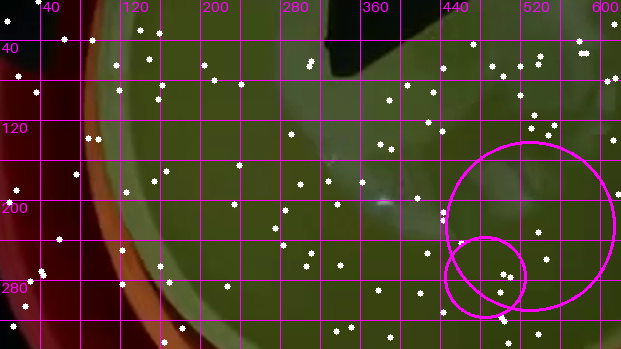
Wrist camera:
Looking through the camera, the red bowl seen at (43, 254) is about 14.5 cm away.
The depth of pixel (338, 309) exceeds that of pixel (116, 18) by 6.0 cm.
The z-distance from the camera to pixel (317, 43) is 19.1 cm.
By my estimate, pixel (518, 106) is 20.8 cm from the camera.
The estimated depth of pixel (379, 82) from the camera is 20.1 cm.
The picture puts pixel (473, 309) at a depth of 20.0 cm.
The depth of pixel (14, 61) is 9.4 cm.
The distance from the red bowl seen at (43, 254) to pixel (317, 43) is 9.9 cm.
